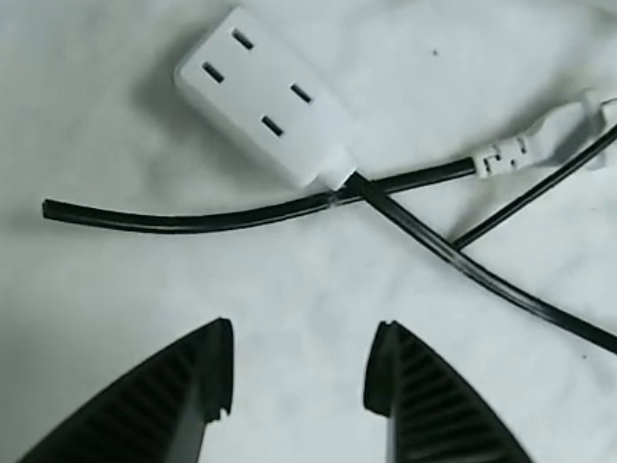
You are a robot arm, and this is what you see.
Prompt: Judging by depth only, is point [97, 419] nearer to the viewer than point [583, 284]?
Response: yes

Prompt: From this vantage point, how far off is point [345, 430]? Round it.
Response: 8 inches

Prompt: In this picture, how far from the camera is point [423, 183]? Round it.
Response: 8 inches

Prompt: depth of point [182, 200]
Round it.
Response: 7 inches

